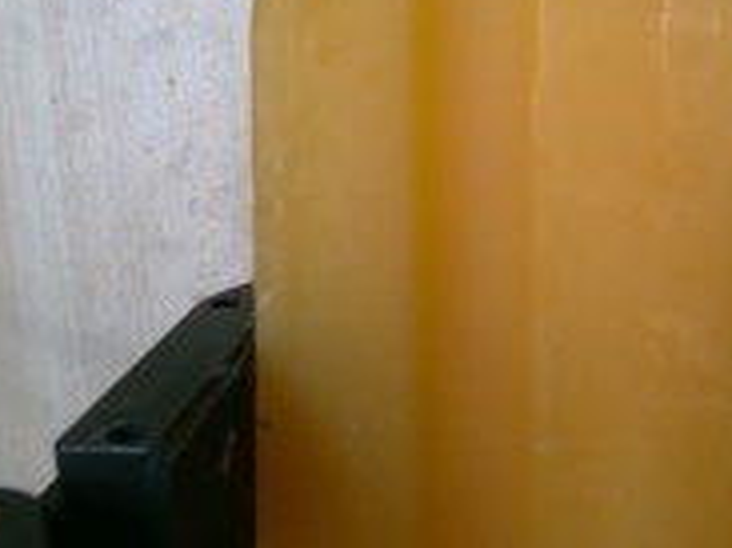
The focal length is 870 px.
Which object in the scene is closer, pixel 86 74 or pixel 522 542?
pixel 522 542

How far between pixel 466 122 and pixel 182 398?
0.106 feet

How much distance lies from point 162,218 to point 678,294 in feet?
0.41

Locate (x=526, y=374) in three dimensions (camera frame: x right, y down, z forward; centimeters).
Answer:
(1.3, 0.8, 7.1)

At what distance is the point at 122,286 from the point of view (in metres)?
0.18

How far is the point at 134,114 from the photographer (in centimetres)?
17.2

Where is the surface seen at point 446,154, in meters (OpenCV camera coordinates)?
(0.007, -0.010, 0.072)

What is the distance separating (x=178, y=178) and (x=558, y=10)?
11.7 centimetres

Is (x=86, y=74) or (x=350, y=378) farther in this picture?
(x=86, y=74)

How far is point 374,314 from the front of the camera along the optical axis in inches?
2.91

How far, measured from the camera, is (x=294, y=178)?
75 mm

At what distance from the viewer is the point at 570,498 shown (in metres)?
0.07

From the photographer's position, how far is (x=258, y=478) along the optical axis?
0.08 metres

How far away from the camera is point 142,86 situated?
17.2cm

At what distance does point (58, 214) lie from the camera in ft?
0.58

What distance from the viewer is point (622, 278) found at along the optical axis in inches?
2.66

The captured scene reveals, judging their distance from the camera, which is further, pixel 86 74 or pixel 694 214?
pixel 86 74

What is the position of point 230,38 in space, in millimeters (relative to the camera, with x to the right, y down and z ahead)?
(-24, -44, 168)

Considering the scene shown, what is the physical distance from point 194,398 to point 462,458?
0.02 metres
